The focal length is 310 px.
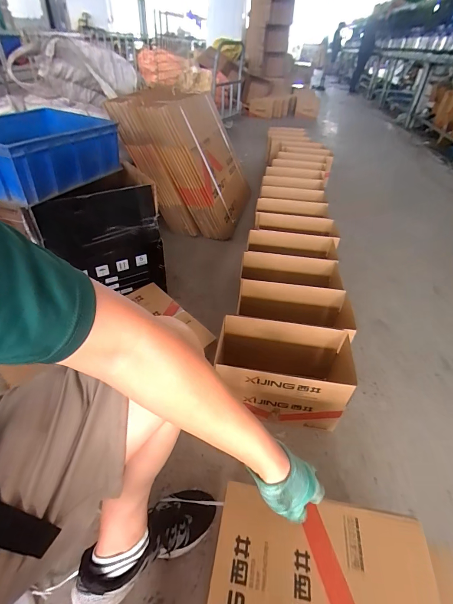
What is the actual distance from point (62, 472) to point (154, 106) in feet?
4.505

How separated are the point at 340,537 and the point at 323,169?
77.51 inches

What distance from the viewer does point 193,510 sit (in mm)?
667

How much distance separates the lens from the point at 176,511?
662mm

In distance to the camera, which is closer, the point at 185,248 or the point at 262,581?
the point at 262,581

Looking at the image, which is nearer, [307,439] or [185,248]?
[307,439]

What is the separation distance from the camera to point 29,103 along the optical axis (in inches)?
54.81

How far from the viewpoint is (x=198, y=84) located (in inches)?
68.52

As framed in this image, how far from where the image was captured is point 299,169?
197.7 cm

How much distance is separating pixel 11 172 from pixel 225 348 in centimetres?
70.0

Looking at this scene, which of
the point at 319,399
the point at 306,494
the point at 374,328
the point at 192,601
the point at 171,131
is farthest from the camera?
the point at 171,131

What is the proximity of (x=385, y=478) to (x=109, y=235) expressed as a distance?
100.0 centimetres

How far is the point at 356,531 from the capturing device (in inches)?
18.82

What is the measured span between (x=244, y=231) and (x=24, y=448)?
1.433 m

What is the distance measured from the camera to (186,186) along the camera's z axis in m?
1.514

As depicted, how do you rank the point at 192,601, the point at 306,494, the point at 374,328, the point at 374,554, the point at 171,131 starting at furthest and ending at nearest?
the point at 171,131 > the point at 374,328 > the point at 192,601 > the point at 374,554 > the point at 306,494

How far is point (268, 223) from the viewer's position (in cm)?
143.8

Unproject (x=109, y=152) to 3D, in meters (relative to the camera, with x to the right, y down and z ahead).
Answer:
(-0.366, -0.466, 0.985)

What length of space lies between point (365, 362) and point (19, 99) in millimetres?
1792

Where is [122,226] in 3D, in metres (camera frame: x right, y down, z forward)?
(-0.315, -0.228, 0.949)

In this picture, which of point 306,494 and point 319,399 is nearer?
point 306,494

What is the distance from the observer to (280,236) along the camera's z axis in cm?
128.9

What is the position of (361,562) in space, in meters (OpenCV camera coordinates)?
(0.194, 0.374, 0.453)
